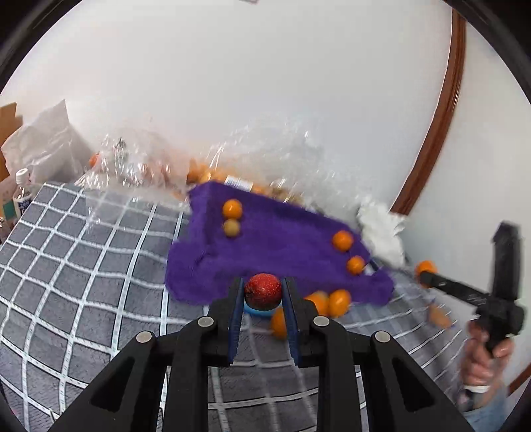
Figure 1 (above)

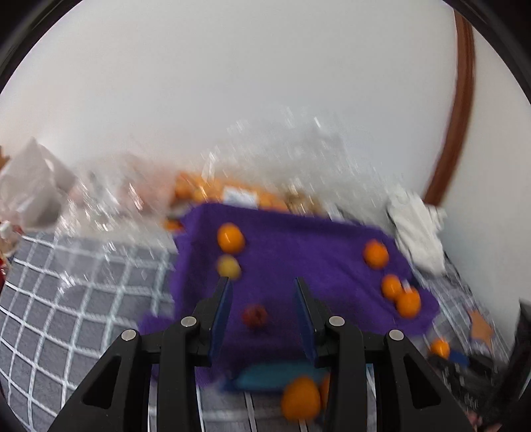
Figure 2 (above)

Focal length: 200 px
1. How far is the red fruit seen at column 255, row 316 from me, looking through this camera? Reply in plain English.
It's 6.8in away.
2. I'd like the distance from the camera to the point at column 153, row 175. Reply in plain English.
It's 11.3in away.
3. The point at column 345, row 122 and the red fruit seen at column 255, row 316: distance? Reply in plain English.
My estimate is 17.1in.
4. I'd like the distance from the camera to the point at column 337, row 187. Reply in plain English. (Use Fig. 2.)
I'd estimate 15.7in.
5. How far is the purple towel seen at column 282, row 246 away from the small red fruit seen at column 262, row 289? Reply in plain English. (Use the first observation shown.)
It's about 8.9in.
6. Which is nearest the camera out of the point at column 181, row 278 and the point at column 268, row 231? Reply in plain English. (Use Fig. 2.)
The point at column 181, row 278, by the look of it.
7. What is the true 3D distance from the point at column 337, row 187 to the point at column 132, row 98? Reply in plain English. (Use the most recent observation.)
I get 18.3in.
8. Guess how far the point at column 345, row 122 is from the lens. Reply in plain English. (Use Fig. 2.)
15.3in from the camera.
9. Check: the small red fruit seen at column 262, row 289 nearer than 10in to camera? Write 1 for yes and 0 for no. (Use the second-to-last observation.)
1
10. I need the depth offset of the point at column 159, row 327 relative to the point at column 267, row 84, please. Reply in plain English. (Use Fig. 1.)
-9.8in.
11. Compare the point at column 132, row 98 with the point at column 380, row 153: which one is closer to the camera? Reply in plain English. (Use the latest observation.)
It looks like the point at column 132, row 98 is nearer.
